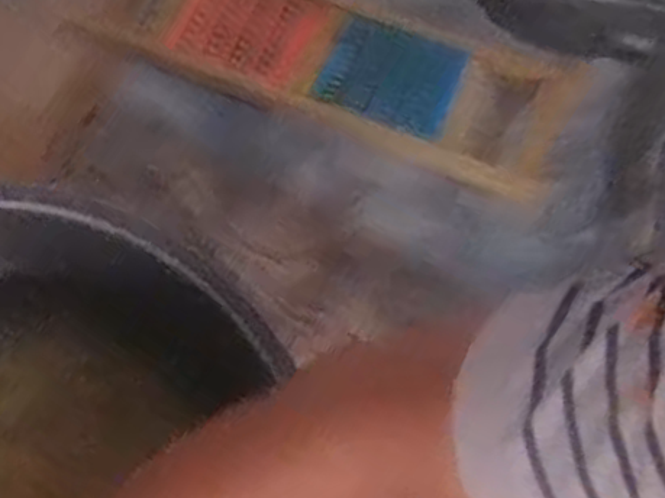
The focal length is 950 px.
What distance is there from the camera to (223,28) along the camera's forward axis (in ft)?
2.10

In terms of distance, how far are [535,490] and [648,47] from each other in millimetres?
446

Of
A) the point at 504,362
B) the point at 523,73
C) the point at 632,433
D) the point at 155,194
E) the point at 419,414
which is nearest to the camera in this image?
the point at 632,433

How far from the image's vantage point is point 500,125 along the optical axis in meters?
0.65

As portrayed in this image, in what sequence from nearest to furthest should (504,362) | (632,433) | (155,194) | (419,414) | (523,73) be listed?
1. (632,433)
2. (504,362)
3. (419,414)
4. (155,194)
5. (523,73)

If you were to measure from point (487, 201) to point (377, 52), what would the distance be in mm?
123

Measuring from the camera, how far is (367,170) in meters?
0.64

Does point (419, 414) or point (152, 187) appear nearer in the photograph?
point (419, 414)

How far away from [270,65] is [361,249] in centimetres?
14.0

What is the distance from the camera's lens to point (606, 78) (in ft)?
2.19

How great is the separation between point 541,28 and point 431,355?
0.27 metres

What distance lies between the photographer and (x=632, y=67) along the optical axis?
0.68 meters

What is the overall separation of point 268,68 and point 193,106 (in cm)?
5.7

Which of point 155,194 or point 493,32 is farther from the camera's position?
point 493,32

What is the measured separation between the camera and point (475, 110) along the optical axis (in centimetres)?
65.1

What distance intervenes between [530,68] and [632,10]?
80mm

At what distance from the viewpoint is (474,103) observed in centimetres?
65.2

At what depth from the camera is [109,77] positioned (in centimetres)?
63.7

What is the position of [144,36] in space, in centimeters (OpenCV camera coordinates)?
(-12.8, -14.5, 63.3)

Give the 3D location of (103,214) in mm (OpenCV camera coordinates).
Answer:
(-124, -18, 505)

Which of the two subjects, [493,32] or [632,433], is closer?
[632,433]

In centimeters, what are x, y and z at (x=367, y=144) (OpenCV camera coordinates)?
(2.2, -7.0, 63.5)

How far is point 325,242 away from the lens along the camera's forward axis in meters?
0.61
